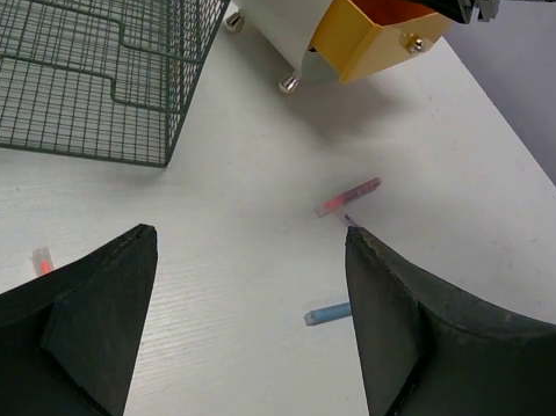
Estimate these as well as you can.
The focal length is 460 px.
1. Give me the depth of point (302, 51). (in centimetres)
The camera sees point (302, 51) at a depth of 51.6 centimetres.
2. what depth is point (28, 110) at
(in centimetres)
The depth of point (28, 110) is 44.2 centimetres.
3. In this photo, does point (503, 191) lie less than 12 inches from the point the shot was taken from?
nope
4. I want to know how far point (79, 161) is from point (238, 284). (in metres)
Measured in 3D, the distance from point (79, 161) to point (238, 284) is 0.196 metres.
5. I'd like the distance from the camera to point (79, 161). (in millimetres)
Looking through the camera, point (79, 161) is about 438 millimetres away.
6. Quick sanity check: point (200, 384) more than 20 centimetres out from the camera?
yep
